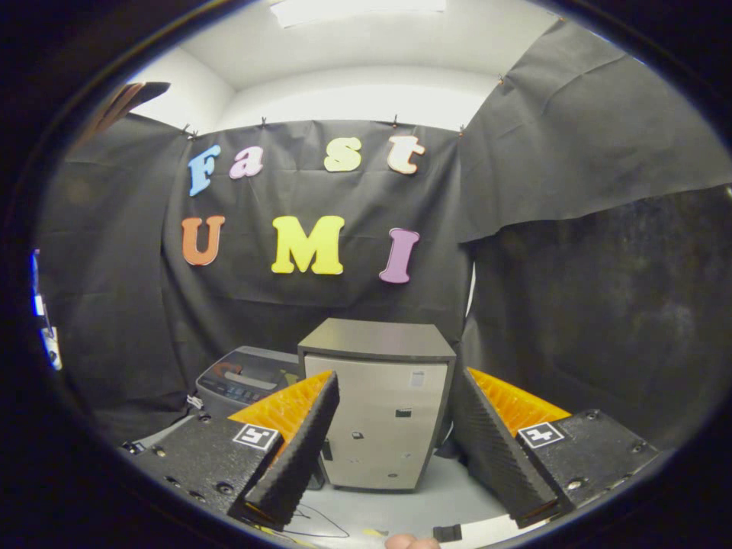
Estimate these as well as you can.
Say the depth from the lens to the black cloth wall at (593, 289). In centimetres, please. 36.9 centimetres.
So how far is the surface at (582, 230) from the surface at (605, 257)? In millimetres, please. 102 millimetres.
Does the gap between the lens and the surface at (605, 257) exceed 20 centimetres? Yes.
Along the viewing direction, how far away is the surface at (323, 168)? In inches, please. 44.2 inches.
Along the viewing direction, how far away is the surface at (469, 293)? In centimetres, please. 112.1 centimetres.
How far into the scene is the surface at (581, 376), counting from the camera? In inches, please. 14.3 inches.
